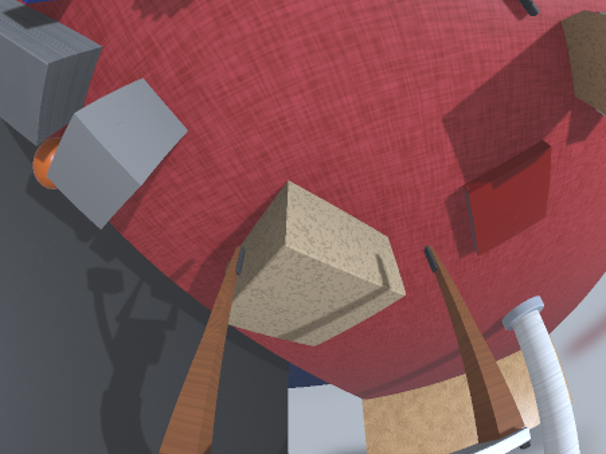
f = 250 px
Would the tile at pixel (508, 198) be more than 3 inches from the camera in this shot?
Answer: yes
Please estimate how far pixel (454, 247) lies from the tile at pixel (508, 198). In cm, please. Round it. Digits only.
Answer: 7
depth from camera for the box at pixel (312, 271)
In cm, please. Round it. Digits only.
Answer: 12
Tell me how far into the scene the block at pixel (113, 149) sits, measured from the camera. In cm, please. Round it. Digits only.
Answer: 7
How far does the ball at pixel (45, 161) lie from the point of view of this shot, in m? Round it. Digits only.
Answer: 0.09
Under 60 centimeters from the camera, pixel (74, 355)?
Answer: yes
